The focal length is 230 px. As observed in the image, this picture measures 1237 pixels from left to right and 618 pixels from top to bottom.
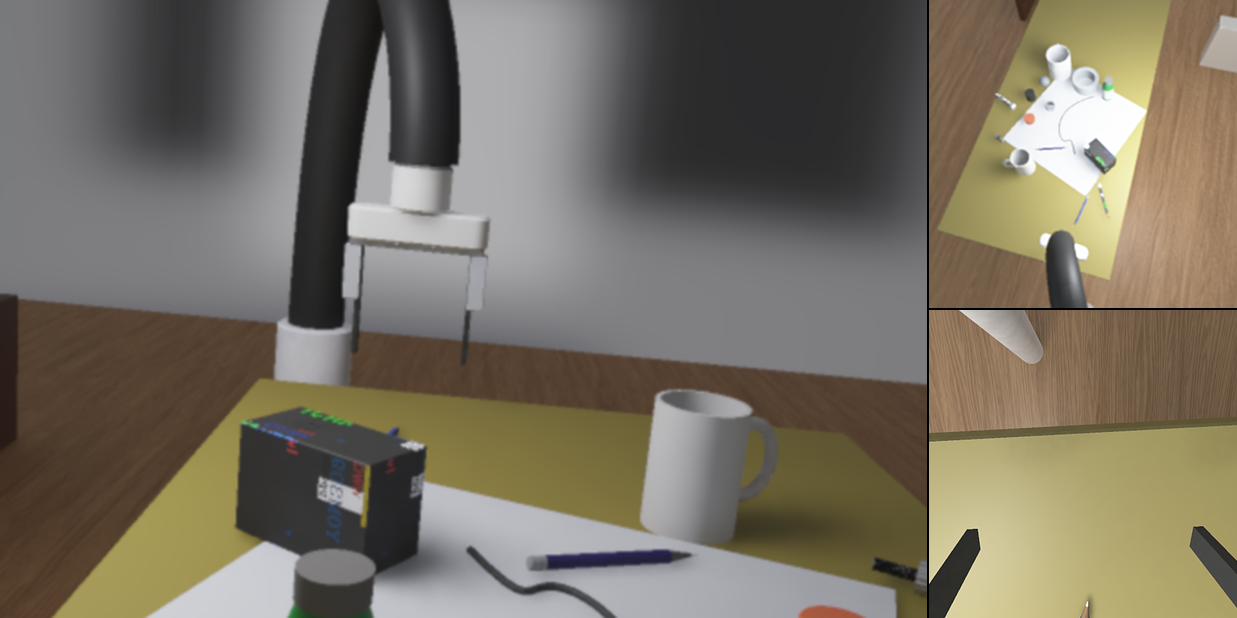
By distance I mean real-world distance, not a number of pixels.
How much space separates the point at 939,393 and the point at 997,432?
933mm

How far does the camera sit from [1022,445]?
145 millimetres

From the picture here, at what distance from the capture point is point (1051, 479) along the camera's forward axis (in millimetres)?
153

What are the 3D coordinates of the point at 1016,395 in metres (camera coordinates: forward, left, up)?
(0.916, 0.265, 0.269)

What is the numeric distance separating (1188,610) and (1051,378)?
0.870 metres

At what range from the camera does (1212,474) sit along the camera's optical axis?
16.0cm

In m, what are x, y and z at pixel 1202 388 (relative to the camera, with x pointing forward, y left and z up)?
(0.961, -0.477, 0.305)

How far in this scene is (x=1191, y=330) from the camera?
2.943ft

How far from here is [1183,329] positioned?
89.4 centimetres

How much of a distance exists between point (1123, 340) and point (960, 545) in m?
0.958

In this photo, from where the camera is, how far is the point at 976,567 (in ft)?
0.553

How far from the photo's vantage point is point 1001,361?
0.877m

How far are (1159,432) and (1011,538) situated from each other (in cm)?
12.3

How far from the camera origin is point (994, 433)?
148 mm

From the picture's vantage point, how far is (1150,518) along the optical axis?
167mm

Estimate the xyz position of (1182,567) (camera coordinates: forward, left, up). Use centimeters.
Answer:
(18.1, -7.5, -7.9)
